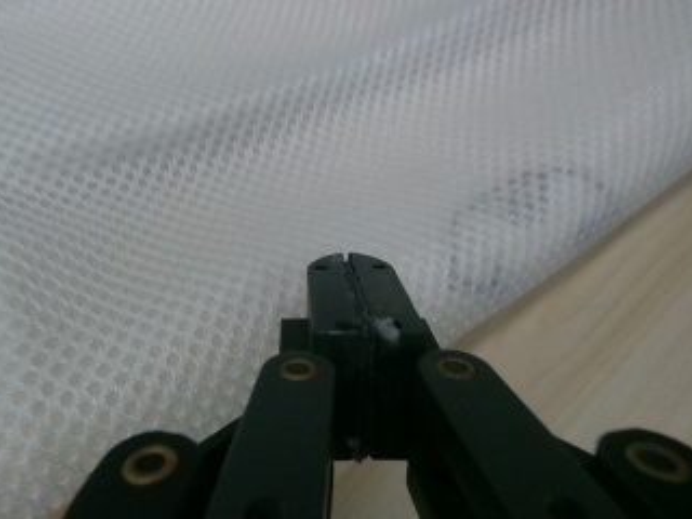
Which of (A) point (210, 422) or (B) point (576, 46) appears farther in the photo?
(B) point (576, 46)

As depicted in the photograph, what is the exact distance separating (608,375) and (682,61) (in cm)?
11.8

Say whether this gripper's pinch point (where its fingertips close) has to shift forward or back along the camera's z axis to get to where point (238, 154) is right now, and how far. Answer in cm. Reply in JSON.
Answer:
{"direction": "forward", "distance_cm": 3.4}

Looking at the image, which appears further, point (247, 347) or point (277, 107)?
point (277, 107)

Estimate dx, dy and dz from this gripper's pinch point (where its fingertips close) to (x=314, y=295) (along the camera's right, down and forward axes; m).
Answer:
(-0.007, -0.001, -0.025)

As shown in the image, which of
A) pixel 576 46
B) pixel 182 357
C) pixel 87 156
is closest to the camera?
pixel 182 357

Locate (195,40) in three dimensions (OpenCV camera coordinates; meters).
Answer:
(-0.057, -0.083, 0.172)

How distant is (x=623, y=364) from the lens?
0.483 feet

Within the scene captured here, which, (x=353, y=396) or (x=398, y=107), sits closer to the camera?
(x=353, y=396)

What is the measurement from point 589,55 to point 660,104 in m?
0.030

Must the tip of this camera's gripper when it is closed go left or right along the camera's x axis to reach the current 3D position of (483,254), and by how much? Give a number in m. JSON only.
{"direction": "right", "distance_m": 0.035}

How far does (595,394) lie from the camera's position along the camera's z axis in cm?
14.3

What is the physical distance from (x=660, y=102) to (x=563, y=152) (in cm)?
4.9

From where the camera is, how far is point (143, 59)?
16.6 centimetres

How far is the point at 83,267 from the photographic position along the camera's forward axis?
0.115m

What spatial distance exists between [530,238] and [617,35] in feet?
0.332

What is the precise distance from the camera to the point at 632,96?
171mm

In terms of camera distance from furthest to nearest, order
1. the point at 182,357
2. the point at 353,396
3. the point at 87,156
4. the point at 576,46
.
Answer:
1. the point at 576,46
2. the point at 87,156
3. the point at 182,357
4. the point at 353,396

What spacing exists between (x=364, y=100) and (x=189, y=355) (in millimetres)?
106

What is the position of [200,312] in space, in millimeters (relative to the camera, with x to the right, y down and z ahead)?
(-35, 13, 111)

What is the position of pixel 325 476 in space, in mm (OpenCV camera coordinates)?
(-2, 24, 51)

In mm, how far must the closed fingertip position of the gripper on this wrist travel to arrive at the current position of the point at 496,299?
42

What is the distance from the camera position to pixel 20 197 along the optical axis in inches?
4.79

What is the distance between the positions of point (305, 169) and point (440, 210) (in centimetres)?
4.3

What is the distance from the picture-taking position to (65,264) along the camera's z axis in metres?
0.113

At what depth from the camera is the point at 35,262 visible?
110 millimetres

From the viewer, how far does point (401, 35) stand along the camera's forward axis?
0.174m
